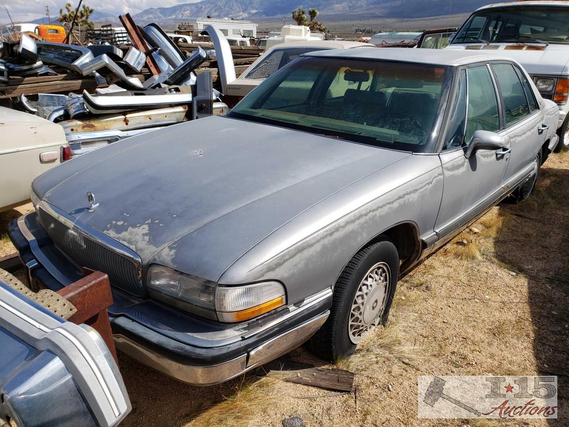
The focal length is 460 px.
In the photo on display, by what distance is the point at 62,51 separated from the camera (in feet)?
20.6

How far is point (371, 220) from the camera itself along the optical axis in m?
2.28

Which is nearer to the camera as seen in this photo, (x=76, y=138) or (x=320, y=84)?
(x=320, y=84)

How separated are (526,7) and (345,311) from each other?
6.63m

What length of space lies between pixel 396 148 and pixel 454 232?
845mm

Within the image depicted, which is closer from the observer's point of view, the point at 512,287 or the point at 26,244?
the point at 26,244

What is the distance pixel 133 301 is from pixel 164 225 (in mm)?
362

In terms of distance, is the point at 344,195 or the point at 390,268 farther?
the point at 390,268

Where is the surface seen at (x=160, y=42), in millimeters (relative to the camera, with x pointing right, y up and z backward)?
(-1822, 2522, -6727)

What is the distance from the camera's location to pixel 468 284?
11.4ft

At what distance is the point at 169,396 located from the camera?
2387 mm

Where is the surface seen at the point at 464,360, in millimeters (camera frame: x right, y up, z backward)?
(1063, -864, -2686)

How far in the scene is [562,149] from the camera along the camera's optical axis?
277 inches

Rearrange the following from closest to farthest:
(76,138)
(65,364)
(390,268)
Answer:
(65,364) → (390,268) → (76,138)

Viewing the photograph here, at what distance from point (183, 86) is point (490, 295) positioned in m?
4.18

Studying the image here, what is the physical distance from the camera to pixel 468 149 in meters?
2.92

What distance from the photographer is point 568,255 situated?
3.98 meters

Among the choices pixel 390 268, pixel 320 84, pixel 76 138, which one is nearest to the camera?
pixel 390 268

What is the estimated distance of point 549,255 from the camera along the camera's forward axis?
13.1 ft

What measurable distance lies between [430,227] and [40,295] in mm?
2151

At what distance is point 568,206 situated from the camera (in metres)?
5.08

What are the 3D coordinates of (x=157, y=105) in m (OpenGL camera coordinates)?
(-1.37, 1.17, -4.91)

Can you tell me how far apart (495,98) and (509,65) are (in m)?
0.67
